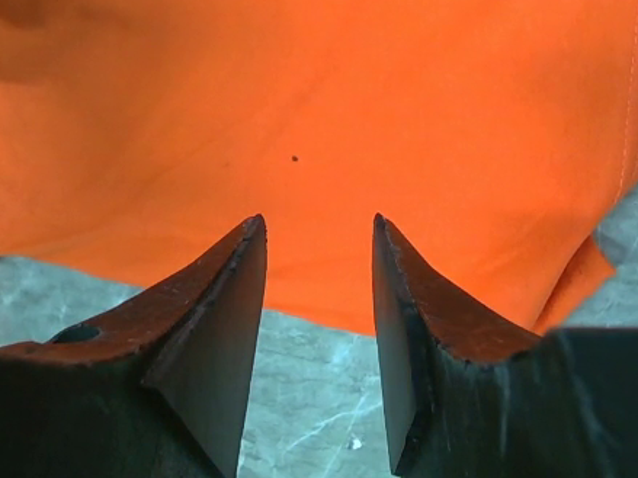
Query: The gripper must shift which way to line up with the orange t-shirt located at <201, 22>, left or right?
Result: left
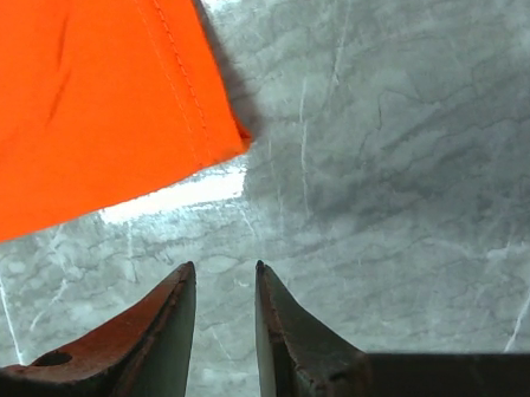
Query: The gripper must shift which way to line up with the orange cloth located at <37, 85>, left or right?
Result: left
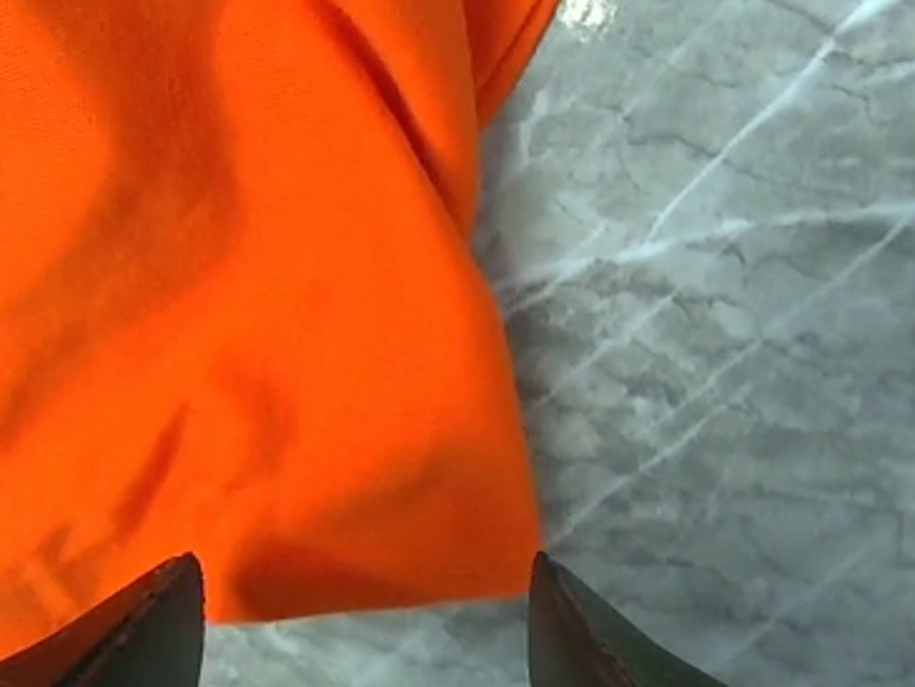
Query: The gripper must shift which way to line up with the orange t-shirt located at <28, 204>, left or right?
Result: left
